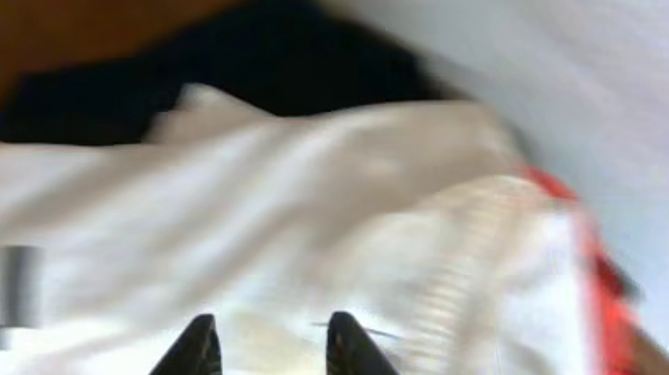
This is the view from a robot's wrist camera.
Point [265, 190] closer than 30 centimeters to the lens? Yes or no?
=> Yes
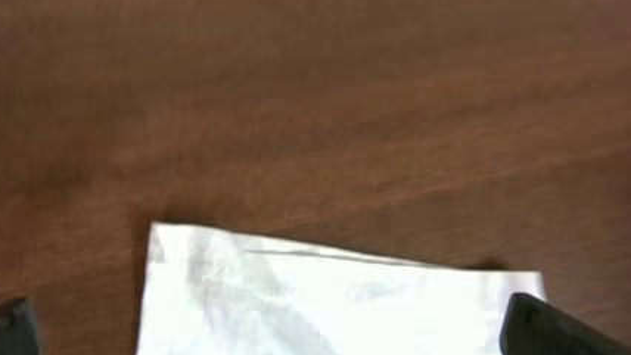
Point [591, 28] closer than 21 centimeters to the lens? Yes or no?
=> No
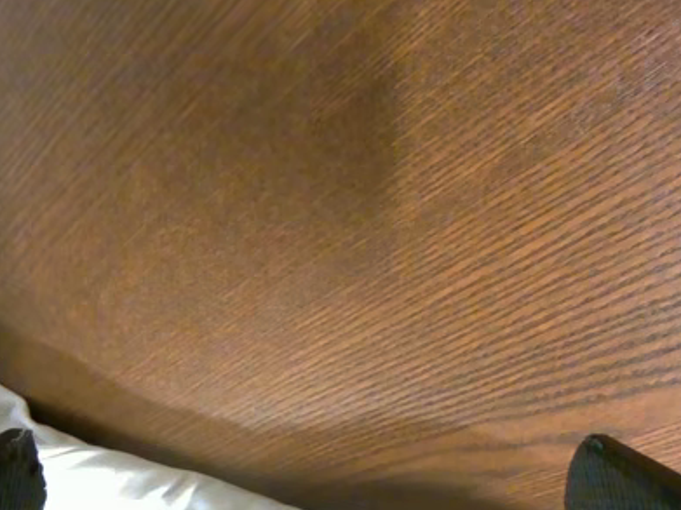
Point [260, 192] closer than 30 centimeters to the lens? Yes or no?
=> Yes
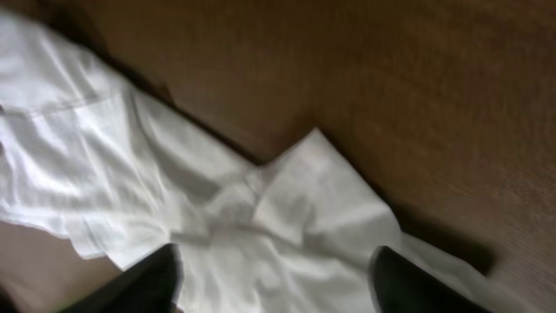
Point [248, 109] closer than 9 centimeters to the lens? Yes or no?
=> No
